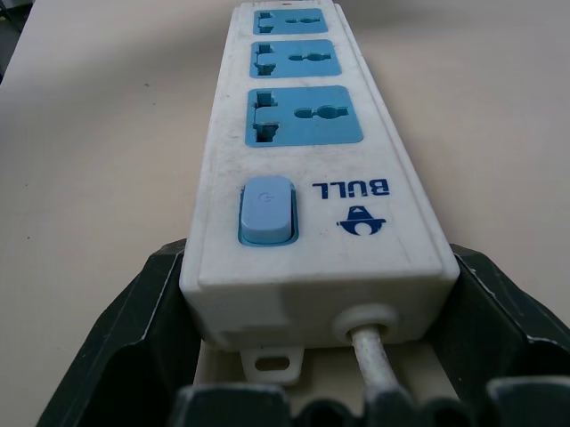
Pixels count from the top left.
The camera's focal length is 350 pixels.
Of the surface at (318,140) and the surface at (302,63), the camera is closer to the surface at (318,140).
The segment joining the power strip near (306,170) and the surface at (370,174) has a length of 1.5 centimetres.
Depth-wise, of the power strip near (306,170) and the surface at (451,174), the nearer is the power strip near (306,170).
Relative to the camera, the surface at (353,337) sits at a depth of 7.6 centimetres.
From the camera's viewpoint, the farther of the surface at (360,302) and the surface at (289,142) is the surface at (289,142).
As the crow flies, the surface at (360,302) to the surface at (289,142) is 4.6 centimetres.
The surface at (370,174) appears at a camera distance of 8.4 centimetres.
